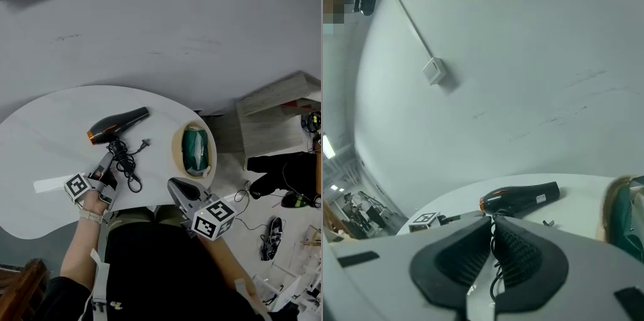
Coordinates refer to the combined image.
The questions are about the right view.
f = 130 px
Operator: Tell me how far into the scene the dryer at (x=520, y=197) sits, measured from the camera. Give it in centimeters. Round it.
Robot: 35 centimeters.
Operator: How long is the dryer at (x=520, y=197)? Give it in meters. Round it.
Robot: 0.24 meters.
